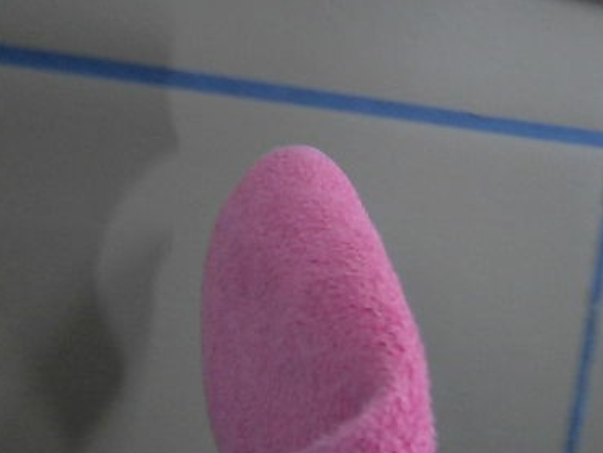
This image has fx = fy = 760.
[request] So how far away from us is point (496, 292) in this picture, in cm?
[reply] 44.3 cm
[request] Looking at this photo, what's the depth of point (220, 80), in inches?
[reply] 15.4 in
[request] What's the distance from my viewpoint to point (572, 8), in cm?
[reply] 43.9 cm
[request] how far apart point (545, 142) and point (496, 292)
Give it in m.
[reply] 0.093 m
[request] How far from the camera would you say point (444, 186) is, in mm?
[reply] 429 mm
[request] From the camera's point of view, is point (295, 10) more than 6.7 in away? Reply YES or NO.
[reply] YES
